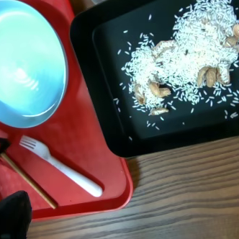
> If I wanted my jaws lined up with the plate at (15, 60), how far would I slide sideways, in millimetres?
197 millimetres left
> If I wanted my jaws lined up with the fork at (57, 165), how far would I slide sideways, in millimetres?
139 millimetres left
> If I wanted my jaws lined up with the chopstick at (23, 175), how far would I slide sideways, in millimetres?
212 millimetres left
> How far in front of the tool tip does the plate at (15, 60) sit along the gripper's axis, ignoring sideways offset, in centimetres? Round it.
about 29 centimetres
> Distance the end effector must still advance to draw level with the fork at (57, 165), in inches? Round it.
about 9 inches
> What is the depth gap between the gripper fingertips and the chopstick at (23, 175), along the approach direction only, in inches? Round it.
about 10 inches
